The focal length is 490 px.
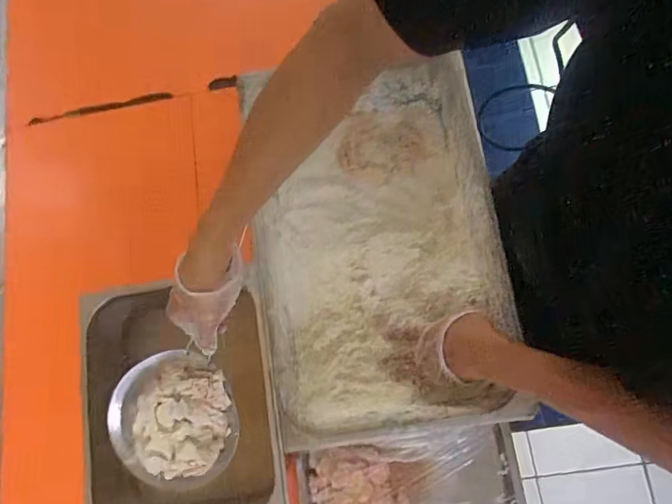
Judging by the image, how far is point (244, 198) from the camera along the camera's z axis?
51.8 cm

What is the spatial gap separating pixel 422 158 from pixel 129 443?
0.591m

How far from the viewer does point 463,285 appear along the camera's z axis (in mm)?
721

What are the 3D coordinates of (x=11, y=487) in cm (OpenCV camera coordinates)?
(-49.0, 35.6, 73.9)

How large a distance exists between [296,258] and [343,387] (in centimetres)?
21.3

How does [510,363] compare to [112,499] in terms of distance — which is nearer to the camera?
[510,363]

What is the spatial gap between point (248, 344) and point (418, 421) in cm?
28.5

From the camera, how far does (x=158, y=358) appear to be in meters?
0.628

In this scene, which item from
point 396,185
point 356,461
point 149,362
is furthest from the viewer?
point 396,185

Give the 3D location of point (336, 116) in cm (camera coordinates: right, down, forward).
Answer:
(0.0, -13.3, 48.1)

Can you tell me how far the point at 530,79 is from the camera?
569 millimetres

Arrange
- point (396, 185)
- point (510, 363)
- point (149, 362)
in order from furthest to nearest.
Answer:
point (396, 185), point (149, 362), point (510, 363)

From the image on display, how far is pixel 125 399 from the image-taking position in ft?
2.041

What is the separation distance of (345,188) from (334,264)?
125 mm

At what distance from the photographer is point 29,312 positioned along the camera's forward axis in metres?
0.760

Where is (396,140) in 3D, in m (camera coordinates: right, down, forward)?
(0.097, -0.181, 0.792)

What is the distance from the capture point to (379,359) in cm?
73.1

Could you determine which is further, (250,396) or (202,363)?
(250,396)

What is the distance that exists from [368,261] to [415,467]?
0.305m

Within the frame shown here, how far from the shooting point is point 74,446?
0.786 meters

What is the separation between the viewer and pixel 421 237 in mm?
778

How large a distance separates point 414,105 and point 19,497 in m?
0.869
